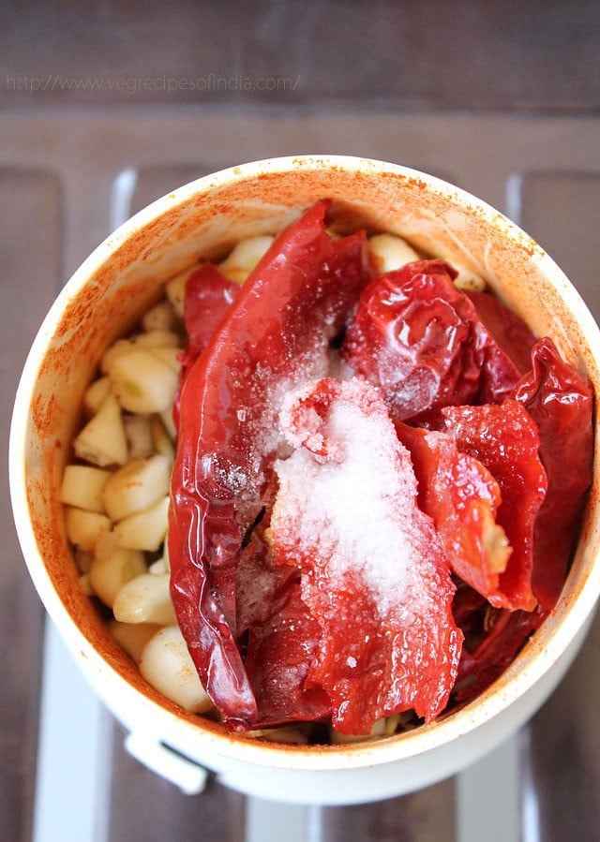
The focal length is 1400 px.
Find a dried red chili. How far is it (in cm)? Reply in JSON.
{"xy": [244, 434], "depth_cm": 19.5}
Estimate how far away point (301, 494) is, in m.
0.193
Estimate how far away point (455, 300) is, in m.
0.205
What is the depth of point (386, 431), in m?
0.194
